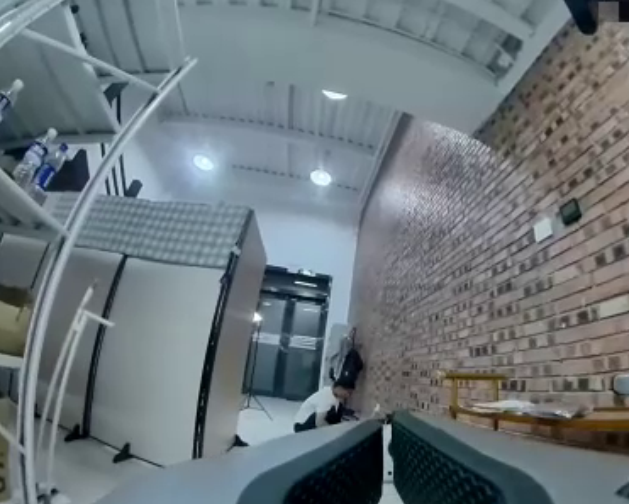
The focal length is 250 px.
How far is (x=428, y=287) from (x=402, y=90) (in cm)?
150.2

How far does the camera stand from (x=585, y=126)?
63.4 cm

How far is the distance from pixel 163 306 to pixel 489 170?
2254mm

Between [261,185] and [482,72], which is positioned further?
[261,185]

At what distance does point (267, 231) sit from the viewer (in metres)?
6.89

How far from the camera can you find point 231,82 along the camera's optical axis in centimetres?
504.5

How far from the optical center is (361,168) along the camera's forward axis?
6490 mm

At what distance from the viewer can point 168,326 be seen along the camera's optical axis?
5.163 ft

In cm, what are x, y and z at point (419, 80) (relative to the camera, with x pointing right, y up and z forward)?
(62.3, 116.6, 146.9)

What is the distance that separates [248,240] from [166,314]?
74.7 centimetres

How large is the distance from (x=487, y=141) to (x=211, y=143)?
6.80 meters

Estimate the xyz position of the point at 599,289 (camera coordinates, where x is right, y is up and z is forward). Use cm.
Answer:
(91.6, -9.1, 50.3)

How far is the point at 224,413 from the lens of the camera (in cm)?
166.0

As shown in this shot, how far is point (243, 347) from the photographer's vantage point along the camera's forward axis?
211.3 centimetres

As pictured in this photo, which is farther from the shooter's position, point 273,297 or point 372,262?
point 273,297

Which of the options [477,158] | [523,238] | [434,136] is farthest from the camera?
[434,136]

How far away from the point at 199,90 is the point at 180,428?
20.625 ft

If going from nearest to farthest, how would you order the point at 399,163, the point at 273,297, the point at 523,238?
1. the point at 523,238
2. the point at 399,163
3. the point at 273,297

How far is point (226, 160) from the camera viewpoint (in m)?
7.18

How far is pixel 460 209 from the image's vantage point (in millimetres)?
1630

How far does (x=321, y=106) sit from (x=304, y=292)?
13.859 feet

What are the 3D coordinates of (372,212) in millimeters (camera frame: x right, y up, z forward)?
(1208, 860, 5422)

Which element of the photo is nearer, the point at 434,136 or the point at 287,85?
the point at 434,136
